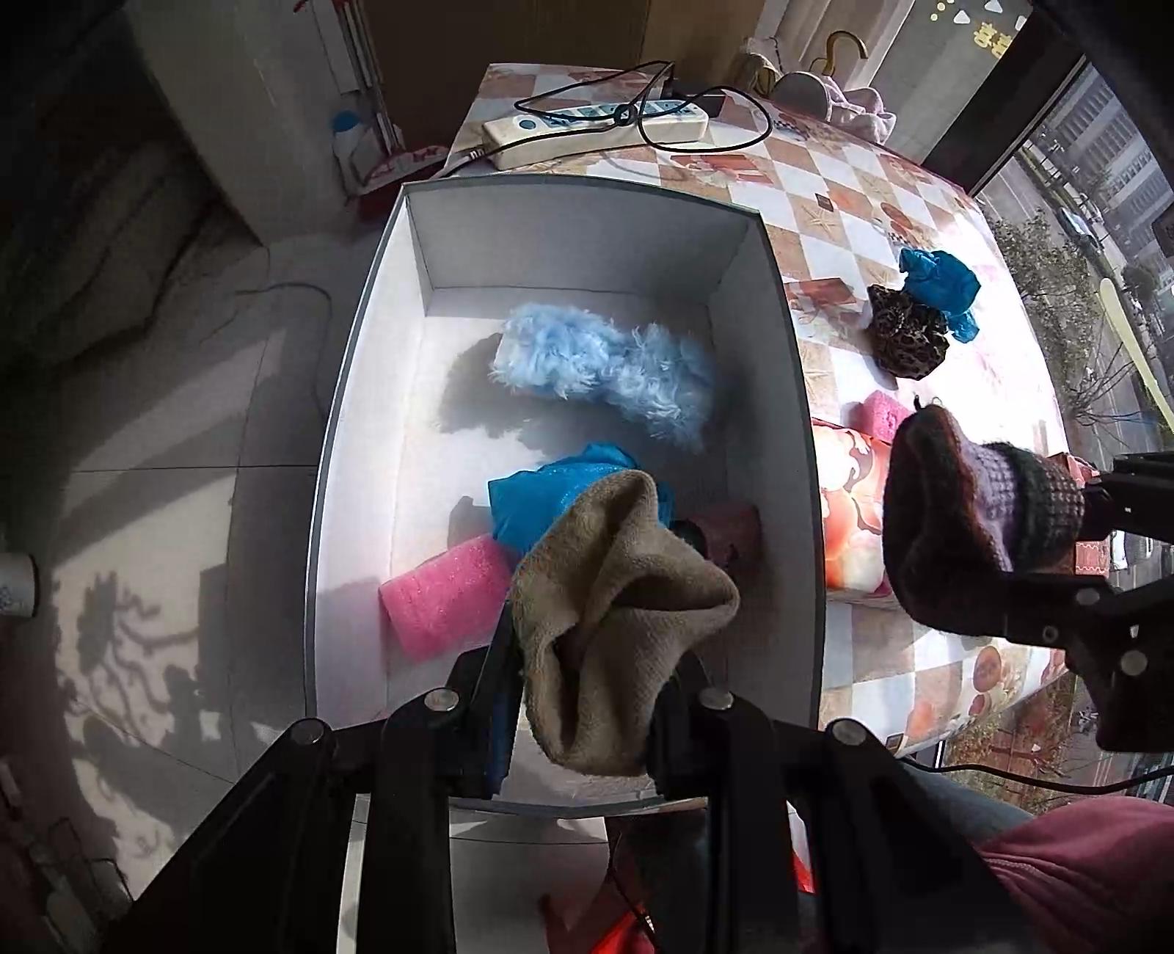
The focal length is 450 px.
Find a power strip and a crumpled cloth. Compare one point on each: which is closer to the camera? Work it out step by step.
Power strip: at (595, 133), depth ≈ 30.2 cm
Crumpled cloth: at (542, 500), depth ≈ 20.9 cm
Compare the depths: 20.9 < 30.2
Answer: crumpled cloth
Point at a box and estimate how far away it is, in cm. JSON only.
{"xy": [588, 228], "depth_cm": 23.3}
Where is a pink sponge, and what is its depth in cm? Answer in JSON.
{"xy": [443, 602], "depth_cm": 21.8}
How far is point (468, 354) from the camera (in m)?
0.274
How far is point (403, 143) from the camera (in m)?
0.790
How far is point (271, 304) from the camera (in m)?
0.875
